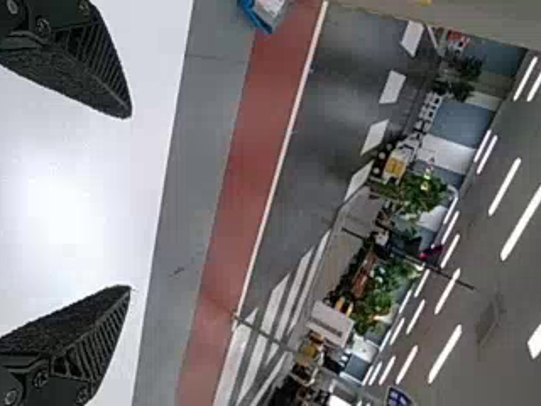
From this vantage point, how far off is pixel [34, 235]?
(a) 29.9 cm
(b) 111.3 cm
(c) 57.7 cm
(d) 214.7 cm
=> a
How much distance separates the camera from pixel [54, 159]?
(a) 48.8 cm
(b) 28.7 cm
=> b
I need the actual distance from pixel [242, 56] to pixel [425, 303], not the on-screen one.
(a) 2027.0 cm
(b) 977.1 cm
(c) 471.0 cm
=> b
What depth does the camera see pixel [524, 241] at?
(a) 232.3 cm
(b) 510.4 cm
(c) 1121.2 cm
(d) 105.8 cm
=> b
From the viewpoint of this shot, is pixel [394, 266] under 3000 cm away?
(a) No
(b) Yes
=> b
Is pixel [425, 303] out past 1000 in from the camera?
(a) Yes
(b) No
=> b
